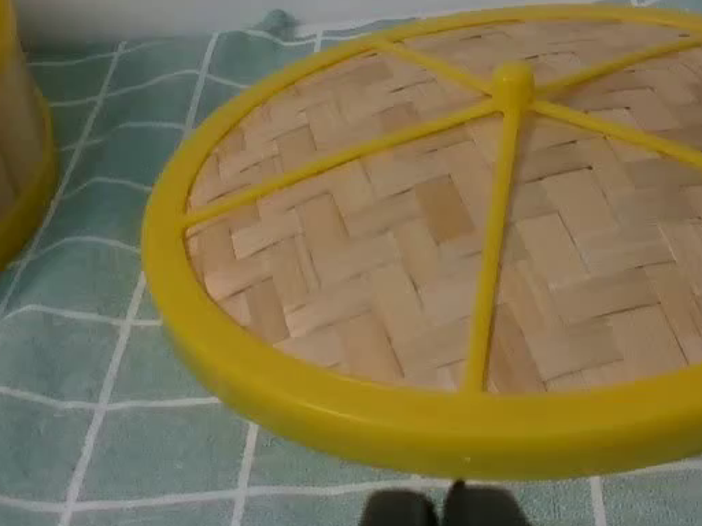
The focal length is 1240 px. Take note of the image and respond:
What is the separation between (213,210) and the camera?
420 millimetres

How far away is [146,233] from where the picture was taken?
0.424 m

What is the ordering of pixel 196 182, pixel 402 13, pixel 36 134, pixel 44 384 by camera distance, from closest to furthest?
pixel 44 384, pixel 196 182, pixel 36 134, pixel 402 13

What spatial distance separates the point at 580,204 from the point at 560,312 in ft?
0.141

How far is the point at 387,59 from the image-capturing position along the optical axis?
48.1 centimetres

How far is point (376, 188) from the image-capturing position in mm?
397

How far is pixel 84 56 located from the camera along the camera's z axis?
1.901ft

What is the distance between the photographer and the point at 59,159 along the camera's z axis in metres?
0.504

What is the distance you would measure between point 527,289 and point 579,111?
8.0 centimetres

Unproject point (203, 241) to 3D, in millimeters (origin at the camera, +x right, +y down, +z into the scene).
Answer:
(-48, -7, 408)

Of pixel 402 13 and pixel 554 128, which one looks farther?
pixel 402 13

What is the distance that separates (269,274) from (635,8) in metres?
0.212

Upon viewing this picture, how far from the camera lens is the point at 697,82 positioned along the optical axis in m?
0.423

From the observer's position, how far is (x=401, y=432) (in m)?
0.325

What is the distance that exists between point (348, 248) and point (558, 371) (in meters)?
0.082

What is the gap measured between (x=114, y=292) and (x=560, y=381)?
0.544 ft

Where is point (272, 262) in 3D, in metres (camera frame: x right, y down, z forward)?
(-0.024, 0.000, 0.387)

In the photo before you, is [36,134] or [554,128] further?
[36,134]

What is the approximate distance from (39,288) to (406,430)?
15.9 cm

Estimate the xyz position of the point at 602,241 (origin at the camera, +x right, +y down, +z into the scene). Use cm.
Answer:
(7.3, -0.6, 35.7)

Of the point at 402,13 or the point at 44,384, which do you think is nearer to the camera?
the point at 44,384

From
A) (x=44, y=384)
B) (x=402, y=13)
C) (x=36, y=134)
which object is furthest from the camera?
(x=402, y=13)

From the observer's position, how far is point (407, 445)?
1.069ft
